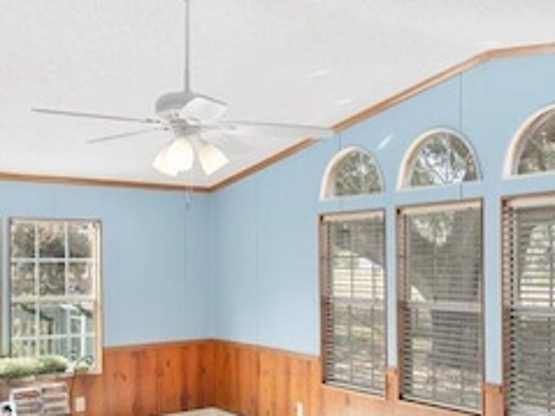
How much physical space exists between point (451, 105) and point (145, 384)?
410 centimetres

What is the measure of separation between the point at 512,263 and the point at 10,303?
14.3 ft

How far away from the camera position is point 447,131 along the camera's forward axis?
504 cm

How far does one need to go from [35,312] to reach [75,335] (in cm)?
44

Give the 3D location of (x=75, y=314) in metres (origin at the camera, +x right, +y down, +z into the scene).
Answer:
(-1.87, 1.01, 6.93)

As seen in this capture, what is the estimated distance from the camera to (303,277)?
6302 millimetres

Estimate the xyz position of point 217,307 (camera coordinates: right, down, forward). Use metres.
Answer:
(-0.61, 1.05, 7.60)

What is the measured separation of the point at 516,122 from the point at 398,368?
6.54ft

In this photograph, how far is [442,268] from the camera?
5039mm

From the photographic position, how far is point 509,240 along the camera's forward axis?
454 cm

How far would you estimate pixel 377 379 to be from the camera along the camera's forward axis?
18.2 feet

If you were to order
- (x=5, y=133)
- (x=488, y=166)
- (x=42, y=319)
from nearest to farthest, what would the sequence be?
(x=488, y=166) → (x=5, y=133) → (x=42, y=319)

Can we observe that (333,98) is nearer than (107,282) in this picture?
Yes

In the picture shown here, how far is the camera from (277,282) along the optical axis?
6633 millimetres

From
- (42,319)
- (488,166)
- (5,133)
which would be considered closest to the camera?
(488,166)

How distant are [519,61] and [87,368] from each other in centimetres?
458

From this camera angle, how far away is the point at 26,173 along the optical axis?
6634 millimetres

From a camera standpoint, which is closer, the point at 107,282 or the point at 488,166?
the point at 488,166

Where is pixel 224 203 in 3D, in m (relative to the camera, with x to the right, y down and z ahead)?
(-0.52, -0.03, 7.52)

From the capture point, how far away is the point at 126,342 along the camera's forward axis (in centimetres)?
708

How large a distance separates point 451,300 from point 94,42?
2806 millimetres

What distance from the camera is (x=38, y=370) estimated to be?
6190 mm
